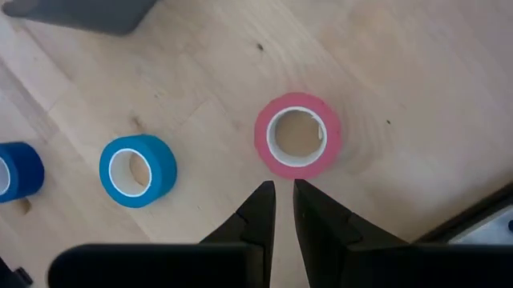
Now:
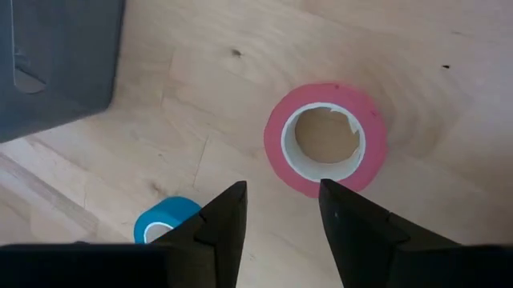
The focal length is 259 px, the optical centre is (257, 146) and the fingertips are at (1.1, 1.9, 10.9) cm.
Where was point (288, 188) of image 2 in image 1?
[259, 162]
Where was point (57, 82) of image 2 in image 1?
out of view
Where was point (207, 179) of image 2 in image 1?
[189, 132]
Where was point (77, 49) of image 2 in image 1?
out of view
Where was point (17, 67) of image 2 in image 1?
out of view
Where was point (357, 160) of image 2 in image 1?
[312, 159]
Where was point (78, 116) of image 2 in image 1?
[96, 30]
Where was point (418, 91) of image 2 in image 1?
[367, 130]
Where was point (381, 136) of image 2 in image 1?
[335, 150]
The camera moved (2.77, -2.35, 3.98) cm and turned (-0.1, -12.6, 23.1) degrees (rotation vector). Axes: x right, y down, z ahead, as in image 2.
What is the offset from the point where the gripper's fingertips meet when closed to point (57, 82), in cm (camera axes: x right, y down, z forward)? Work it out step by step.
Match in image 1: out of view, so can't triangulate
Estimated depth ≈ 15.9 cm
Right of the camera ≈ -12.5 cm
Down from the camera ≈ -3.9 cm
Offset = (right, down, depth) − fingertips = (-12.5, -3.9, 15.9) − (1.1, 1.9, 10.9) = (-13.6, -5.8, 5.0) cm
Between the fingers? no
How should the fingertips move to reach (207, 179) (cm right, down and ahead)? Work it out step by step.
Match in image 1: (189, 132)
Lens distortion: small
Corrected for the turn = (189, 132) rotated by (0.1, 12.6, -23.1) degrees = (246, 148)
Parallax in x = 246 − 207 = 39 px
Pixels from centre = 246 − 257 = -11 px
Depth = (focal length × move right − pixels from centre × move ahead) ÷ parallax = (259 × 2.77 − (-11) × 3.98) ÷ 39 = (717.43 − (-43.78)) ÷ 39 = 761.21 ÷ 39 = 19.5 cm
Right of the camera = (x − centre x) × depth ÷ focal length = (207 − 257) × 19.5 ÷ 259 = -3.8 cm
Down from the camera = (y − centre y) × depth ÷ focal length = (179 − 146) × 19.5 ÷ 259 = 2.5 cm
Offset = (right, down, depth) − fingertips = (-3.8, 2.5, 19.5) − (1.1, 1.9, 10.9) = (-4.9, 0.6, 8.6) cm
Between the fingers? no
